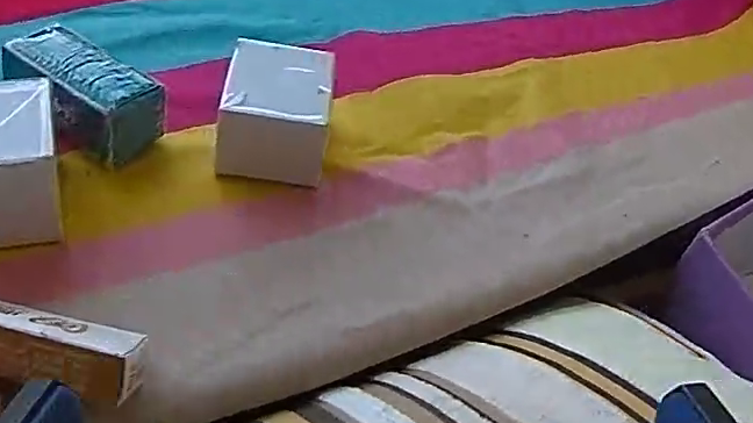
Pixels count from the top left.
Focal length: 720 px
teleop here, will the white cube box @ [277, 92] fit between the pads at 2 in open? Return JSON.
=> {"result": true}
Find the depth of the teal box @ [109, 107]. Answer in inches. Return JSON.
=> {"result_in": 9.5}
